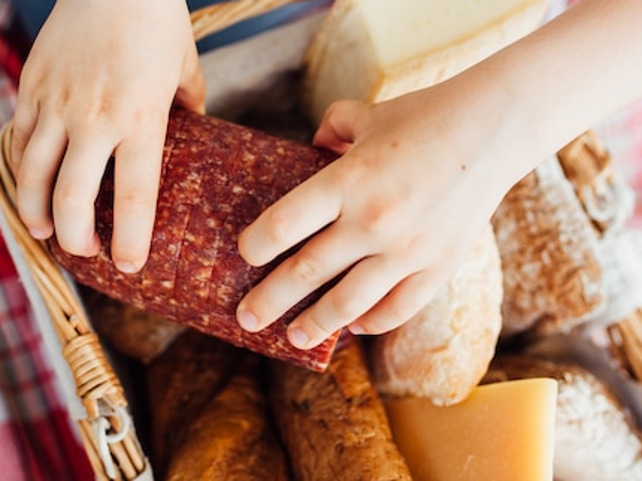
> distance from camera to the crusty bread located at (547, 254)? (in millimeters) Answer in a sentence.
The depth of the crusty bread located at (547, 254) is 554 millimeters.
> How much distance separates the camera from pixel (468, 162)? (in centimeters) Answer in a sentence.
The camera sees pixel (468, 162) at a depth of 44.3 centimeters.
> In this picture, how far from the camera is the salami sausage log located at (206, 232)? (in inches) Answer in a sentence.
Relative to the camera, the salami sausage log located at (206, 232) sits at a depth of 18.6 inches.
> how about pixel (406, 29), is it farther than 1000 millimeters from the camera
no
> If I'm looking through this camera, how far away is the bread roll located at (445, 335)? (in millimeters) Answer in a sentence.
From the lens, the bread roll located at (445, 335) is about 513 millimeters away.
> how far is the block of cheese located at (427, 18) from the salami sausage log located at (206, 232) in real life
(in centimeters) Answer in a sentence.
The salami sausage log located at (206, 232) and the block of cheese located at (427, 18) are 15.8 centimeters apart.
